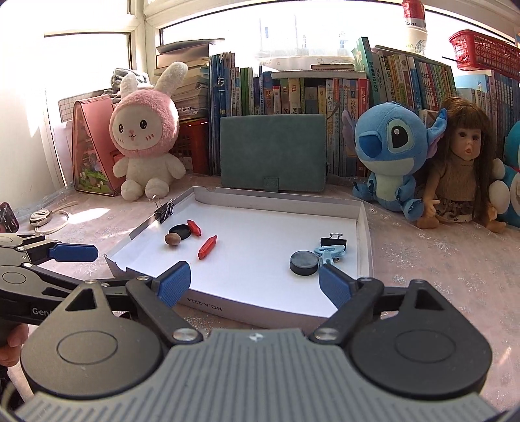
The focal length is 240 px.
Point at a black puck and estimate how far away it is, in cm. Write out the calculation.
Location: (304, 261)
Endpoints: (290, 263), (318, 263)
Apparent span = 318 - 290 = 28 px
Actual span: about 3.2 cm
Depth = focal length * actual span / apparent span = 240 * 3.2 / 28 = 27.4 cm
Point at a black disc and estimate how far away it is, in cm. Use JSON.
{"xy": [183, 230], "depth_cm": 34.9}
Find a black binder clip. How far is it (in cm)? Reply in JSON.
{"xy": [329, 241], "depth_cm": 29.8}
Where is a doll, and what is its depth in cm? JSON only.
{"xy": [455, 195], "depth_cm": 33.0}
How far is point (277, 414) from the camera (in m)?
0.032
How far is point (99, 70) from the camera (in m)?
0.590
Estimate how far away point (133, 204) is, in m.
0.453
